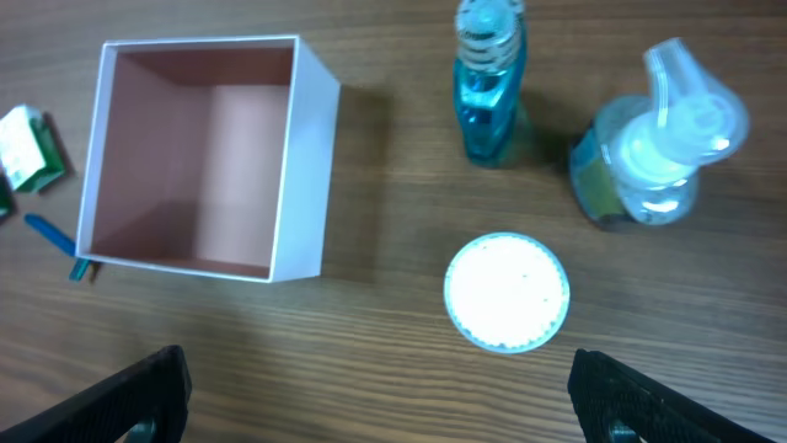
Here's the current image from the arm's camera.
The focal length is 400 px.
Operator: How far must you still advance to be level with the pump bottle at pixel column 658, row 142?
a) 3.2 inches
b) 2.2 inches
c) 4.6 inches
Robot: c
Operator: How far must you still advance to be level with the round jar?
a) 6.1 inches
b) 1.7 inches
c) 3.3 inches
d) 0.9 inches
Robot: a
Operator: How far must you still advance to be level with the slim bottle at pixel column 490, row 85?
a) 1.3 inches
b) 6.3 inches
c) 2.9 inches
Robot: b
